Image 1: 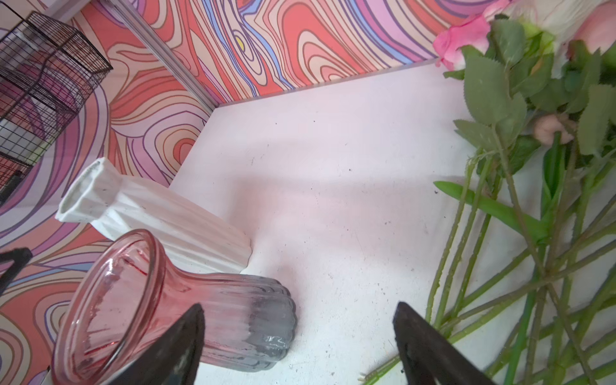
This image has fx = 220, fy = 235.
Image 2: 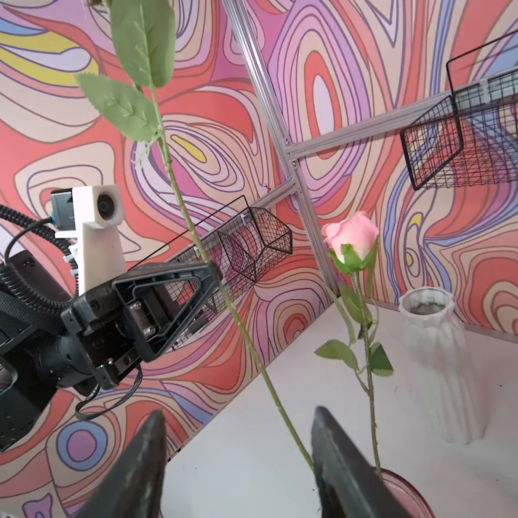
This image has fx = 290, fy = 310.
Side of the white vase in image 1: left.
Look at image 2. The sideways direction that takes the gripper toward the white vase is right.
